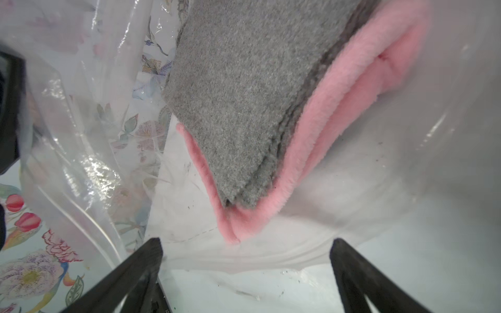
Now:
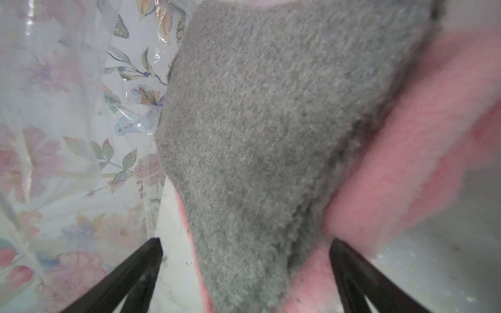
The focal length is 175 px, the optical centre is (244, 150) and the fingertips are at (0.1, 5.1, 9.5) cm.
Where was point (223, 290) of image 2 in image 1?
[232, 181]
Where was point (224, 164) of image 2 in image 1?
[234, 96]
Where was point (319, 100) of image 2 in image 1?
[303, 41]
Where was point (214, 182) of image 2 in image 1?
[226, 111]
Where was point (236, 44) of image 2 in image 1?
[245, 9]
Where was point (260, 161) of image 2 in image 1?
[262, 87]
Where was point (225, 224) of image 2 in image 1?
[235, 137]
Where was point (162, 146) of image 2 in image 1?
[174, 99]
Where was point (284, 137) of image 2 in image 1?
[279, 68]
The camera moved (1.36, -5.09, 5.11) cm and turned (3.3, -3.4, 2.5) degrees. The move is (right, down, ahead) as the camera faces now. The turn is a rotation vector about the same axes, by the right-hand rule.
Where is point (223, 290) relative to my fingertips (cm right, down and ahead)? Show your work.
Same point in image 1: (232, 181)
Lens distortion: small
Without the rotation = (232, 181) rotated by (-3.3, 3.4, -2.5) degrees = (244, 192)
Parallax in y = 192 - 290 = -98 px
Pixels from centre = 192 - 150 = 42 px
Depth = (focal length * move down - pixels from centre * move ahead) / parallax = (175 * (-5.09) - 42 * 5.11) / (-98) = (-890.75 - 214.62) / (-98) = -1105.37 / (-98) = 11.3 cm
Right of the camera ~ -1.4 cm
Down from the camera ~ 8.5 cm
From the fingertips = (right, down, depth) - fingertips = (-1.4, 8.5, 11.3) - (0.1, 5.1, 9.5) = (-1.5, 3.4, 1.8) cm
Between the fingers? no
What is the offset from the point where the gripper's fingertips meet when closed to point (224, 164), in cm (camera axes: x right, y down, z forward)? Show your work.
Same point in image 1: (234, 96)
Lens distortion: small, but non-square pixels can throw off triangulation
Depth by eye ~ 13.6 cm
Right of the camera = (x - centre x) * depth / focal length = (224 - 244) * 13.6 / 175 = -1.6 cm
Down from the camera = (y - centre y) * depth / focal length = (164 - 150) * 13.6 / 175 = 1.1 cm
From the fingertips = (right, down, depth) - fingertips = (-1.6, 1.1, 13.6) - (0.1, 5.1, 9.5) = (-1.7, -4.0, 4.1) cm
Between the fingers? no
